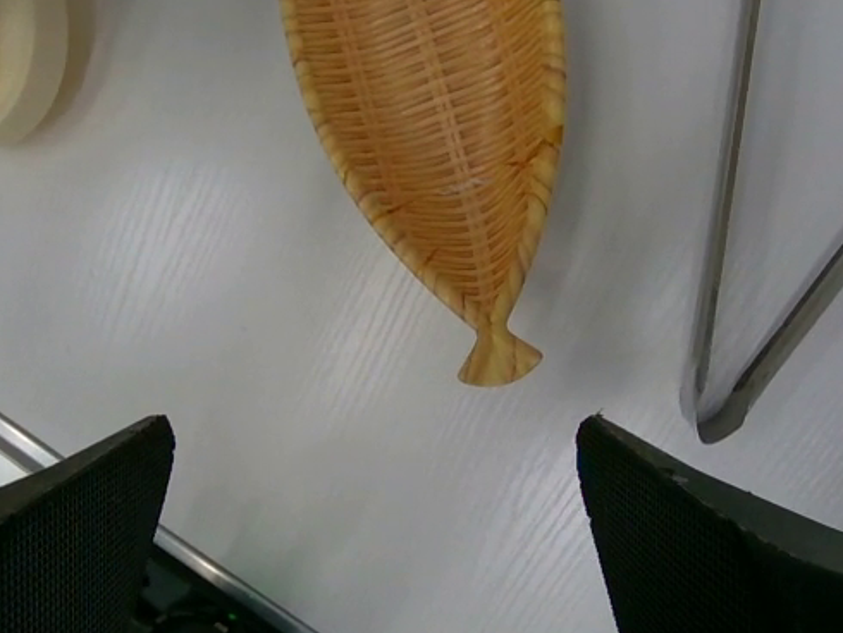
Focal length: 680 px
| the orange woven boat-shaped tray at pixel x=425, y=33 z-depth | 283 millimeters |
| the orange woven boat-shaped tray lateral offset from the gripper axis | right: 21 millimeters |
